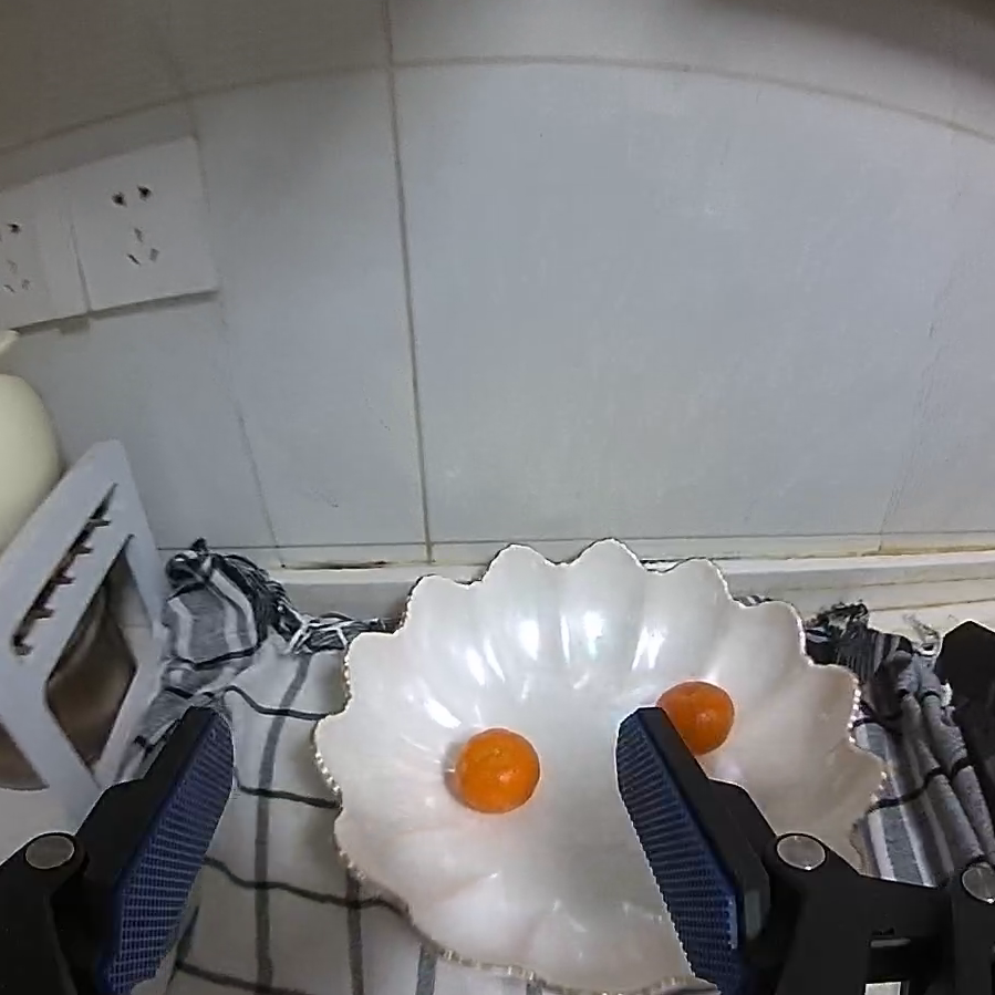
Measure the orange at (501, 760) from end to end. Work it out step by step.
Real size ≈ 4.5 cm
Edges: (477, 811), (516, 732)
Apparent size = √((516 - 477)² + (811 - 732)²) = 88 px
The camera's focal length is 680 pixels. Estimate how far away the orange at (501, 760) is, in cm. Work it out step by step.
Depth = focal length × real size / apparent size = 680 × 4.5 / 88 = 34.8 cm
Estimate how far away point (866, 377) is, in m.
0.358
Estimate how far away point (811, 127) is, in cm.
27.6
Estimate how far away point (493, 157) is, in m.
0.309
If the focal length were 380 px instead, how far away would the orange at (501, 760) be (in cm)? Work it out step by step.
Depth = focal length × real size / apparent size = 380 × 4.5 / 88 = 19.4 cm
